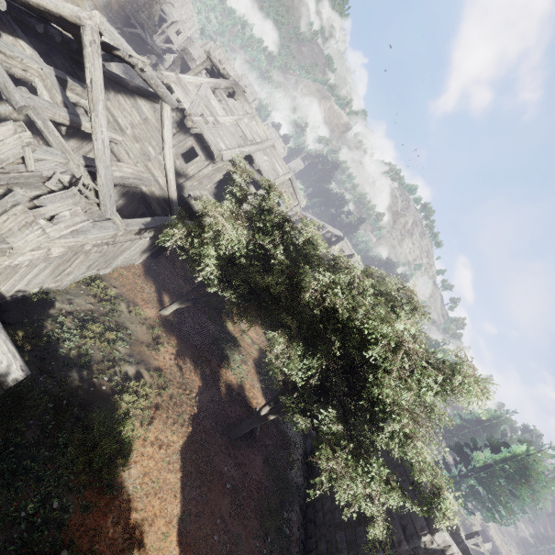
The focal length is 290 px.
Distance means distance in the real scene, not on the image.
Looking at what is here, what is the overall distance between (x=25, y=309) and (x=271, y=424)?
1081cm

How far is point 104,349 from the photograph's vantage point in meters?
9.41

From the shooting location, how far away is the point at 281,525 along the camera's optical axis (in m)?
10.5

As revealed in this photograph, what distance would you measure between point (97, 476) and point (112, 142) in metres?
12.7

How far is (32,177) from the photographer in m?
7.03

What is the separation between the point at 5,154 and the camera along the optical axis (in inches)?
258

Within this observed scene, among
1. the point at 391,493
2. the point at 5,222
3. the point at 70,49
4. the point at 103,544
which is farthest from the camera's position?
the point at 70,49

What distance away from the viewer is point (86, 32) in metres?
7.90

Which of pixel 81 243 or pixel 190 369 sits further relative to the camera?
pixel 190 369

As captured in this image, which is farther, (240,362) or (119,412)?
(240,362)

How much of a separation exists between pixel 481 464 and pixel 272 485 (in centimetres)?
1998

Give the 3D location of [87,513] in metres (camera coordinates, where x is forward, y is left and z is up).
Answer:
(6.22, 4.07, -5.03)

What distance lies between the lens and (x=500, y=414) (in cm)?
3737

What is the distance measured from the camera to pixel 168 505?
760 centimetres

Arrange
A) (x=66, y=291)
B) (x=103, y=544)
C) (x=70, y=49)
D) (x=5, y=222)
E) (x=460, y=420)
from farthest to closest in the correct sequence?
(x=460, y=420)
(x=70, y=49)
(x=66, y=291)
(x=103, y=544)
(x=5, y=222)

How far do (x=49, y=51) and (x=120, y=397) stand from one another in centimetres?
1457

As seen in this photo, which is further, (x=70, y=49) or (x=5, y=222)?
(x=70, y=49)

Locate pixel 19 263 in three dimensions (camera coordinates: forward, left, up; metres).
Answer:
(6.85, 6.10, 0.33)

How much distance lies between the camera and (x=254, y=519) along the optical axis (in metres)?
9.74

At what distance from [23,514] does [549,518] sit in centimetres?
11355

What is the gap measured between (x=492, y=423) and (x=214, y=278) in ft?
145

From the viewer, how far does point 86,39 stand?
794 centimetres

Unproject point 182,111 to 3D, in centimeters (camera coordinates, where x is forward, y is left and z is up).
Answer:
(1582, 520, 900)
